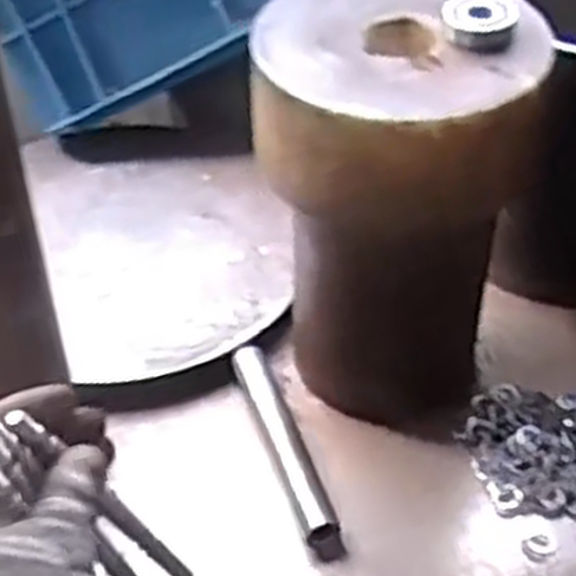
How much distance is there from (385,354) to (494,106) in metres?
0.173

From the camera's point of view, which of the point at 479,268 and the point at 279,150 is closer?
the point at 279,150

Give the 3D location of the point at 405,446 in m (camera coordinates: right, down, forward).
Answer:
(0.071, 0.095, 0.645)

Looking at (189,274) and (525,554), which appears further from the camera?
(189,274)

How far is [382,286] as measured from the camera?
23.09 inches

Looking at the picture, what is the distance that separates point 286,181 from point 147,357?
175 millimetres

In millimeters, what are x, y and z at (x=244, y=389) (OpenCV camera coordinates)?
(-26, 61, 651)

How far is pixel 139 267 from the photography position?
733 mm

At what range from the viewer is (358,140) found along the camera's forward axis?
51.0 cm

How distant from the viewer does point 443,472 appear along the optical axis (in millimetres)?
632

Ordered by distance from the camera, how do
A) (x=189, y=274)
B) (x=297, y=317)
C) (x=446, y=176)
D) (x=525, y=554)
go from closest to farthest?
1. (x=446, y=176)
2. (x=525, y=554)
3. (x=297, y=317)
4. (x=189, y=274)

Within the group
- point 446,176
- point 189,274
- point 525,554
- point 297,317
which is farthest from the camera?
point 189,274

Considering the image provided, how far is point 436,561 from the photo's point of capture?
1.906 feet

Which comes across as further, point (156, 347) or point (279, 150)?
point (156, 347)

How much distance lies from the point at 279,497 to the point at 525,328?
7.98 inches

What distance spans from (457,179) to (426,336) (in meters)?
0.125

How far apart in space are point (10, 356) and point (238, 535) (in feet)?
0.536

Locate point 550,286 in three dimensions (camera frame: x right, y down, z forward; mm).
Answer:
(189, 0, 787)

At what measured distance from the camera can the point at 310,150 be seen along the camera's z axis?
1.735 ft

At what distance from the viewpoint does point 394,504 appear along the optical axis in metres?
0.608

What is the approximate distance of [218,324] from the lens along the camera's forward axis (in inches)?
27.10

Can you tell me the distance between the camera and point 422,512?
1.998 feet

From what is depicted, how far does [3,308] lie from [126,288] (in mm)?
199
